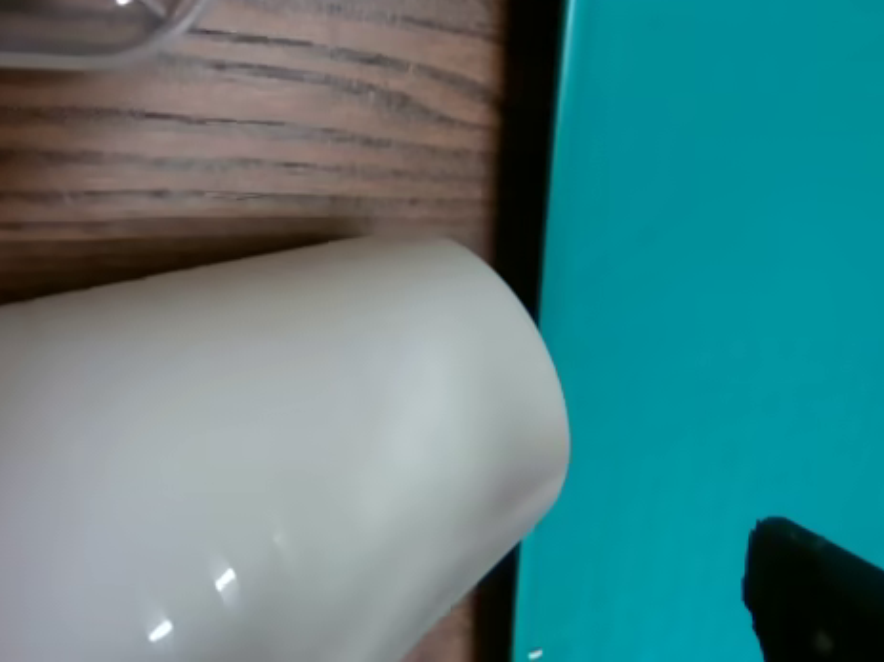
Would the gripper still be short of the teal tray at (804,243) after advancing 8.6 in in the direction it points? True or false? False.
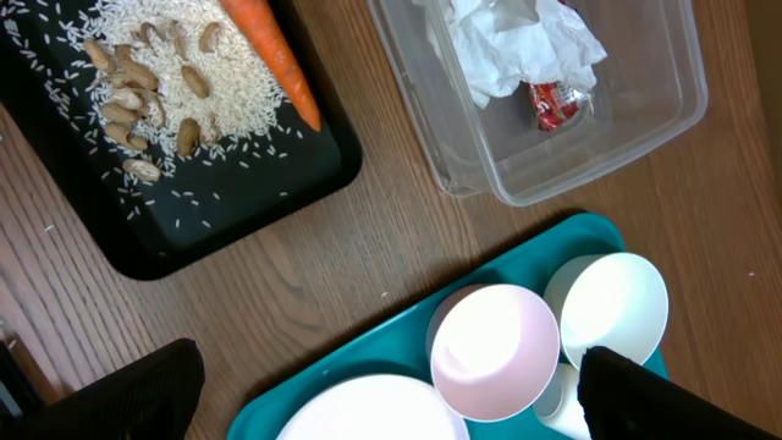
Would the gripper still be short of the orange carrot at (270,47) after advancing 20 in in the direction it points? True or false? False.
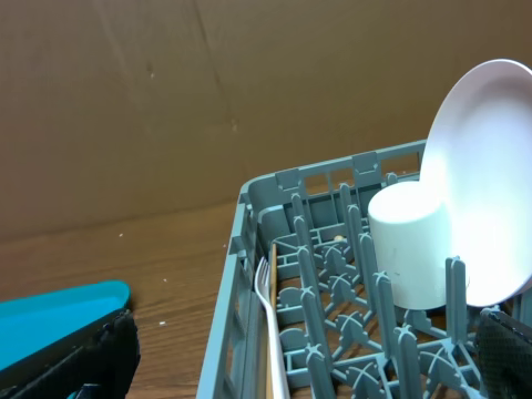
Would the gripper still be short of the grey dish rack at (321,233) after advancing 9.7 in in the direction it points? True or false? True.
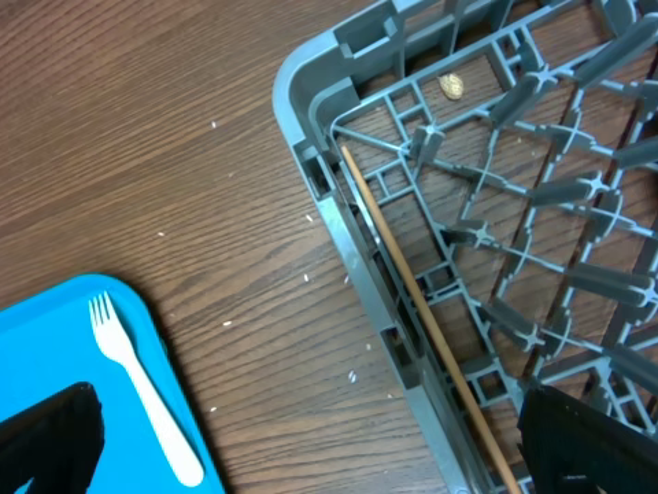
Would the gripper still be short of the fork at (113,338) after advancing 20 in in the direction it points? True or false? False.
